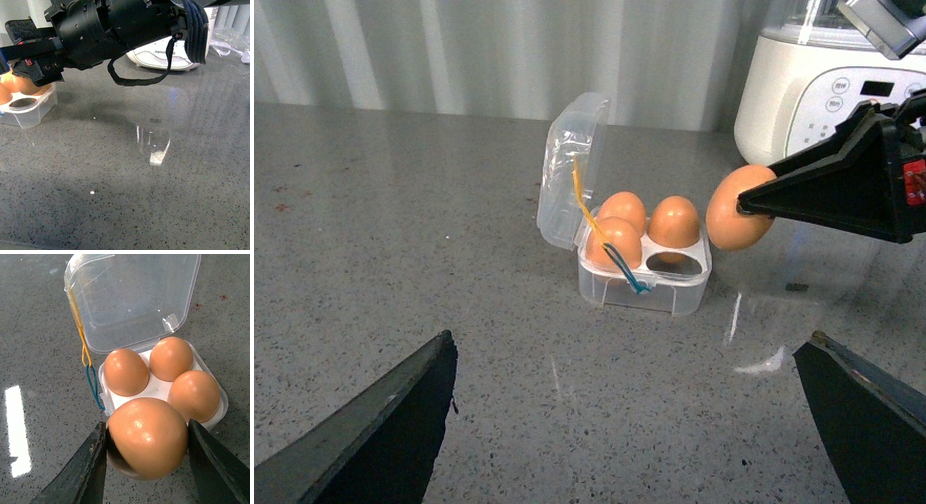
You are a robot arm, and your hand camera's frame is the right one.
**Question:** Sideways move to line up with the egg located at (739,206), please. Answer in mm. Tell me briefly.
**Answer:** Maybe 86 mm right.

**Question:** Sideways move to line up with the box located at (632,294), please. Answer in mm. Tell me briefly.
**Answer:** Maybe 23 mm right.

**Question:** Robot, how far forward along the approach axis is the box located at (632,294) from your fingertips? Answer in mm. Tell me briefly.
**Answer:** About 172 mm, forward only.

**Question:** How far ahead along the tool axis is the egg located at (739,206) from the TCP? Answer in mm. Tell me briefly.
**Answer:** Approximately 167 mm.

